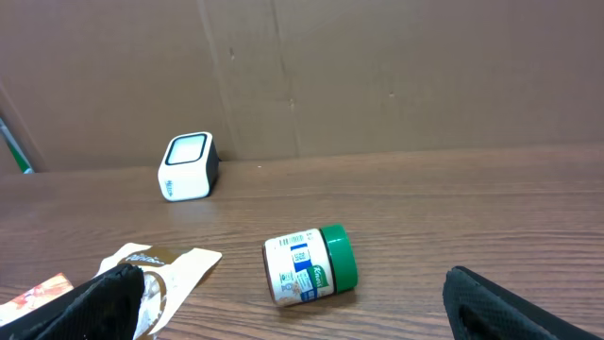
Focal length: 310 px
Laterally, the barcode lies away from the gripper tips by 3 millimeters left.
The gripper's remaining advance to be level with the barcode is 172 millimeters.
